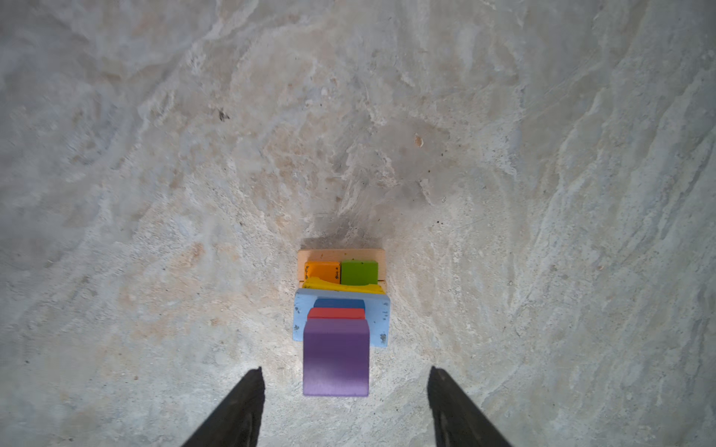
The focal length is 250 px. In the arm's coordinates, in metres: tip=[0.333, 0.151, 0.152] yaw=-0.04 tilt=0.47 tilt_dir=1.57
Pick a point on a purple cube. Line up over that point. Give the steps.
Purple cube: at (336, 355)
Spot straight below the gripper: (343, 362)
Error right in the picture ≈ -0.002 m
Error up in the picture ≈ 0.002 m
Picture right, in the arm's axes = (cos(yaw), sin(yaw)) = (cos(-0.04), sin(-0.04)) = (0.999, -0.040)
Picture up, in the arm's axes = (-sin(yaw), cos(yaw)) = (0.040, 0.999)
Move = error right × picture right + error up × picture up = -0.002 × (0.999, -0.040) + 0.002 × (0.040, 0.999) = (-0.002, 0.002) m
New position = tip + move = (0.333, 0.151) + (-0.002, 0.002) = (0.331, 0.153) m
Length of the move = √((-0.002)² + 0.002²) = 0.003 m
Lined up already (within 0.02 m)? 0.003 < 0.02, so yes
